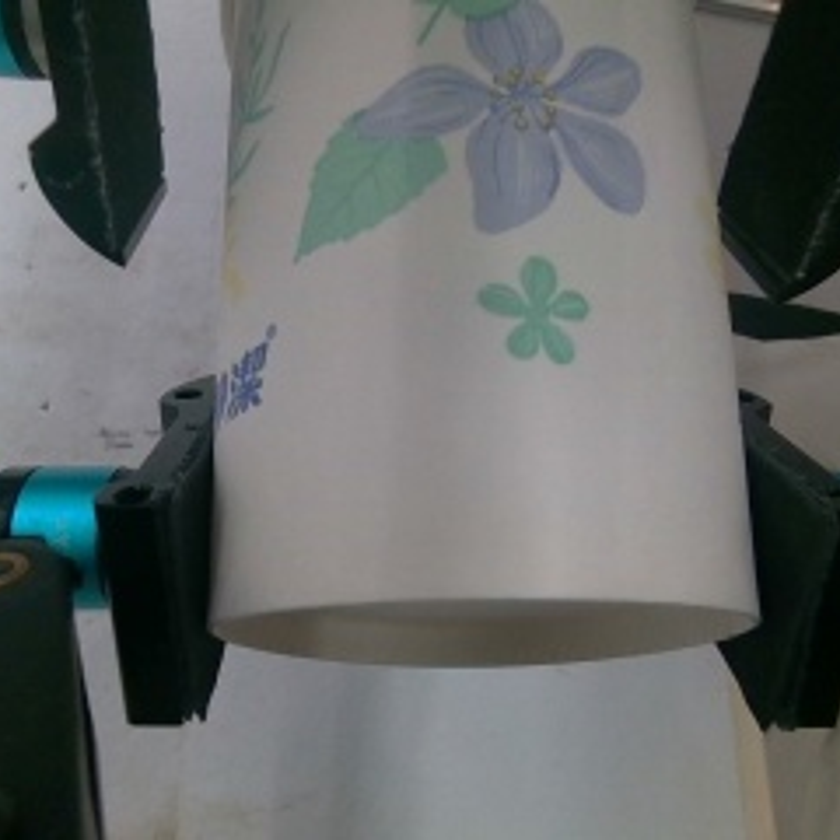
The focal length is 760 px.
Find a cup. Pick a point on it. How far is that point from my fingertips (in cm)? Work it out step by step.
Where the fingertips would meet: at (453, 469), depth ~ 11.4 cm
Cup: at (467, 404), depth ~ 5.4 cm
Ahead = object depth - fingertip depth = 5.4 - 11.4 = -6.0 cm
Right of the fingertips ~ -0.4 cm
Down from the fingertips ~ -0.9 cm
Straight-line distance = sqrt(ahead**2 + right**2 + down**2) = sqrt((-6.0)**2 + (-0.4)**2 + (-0.9)**2) = 6.1 cm
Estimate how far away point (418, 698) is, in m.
0.189
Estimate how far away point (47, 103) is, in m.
0.230
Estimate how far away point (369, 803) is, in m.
0.180
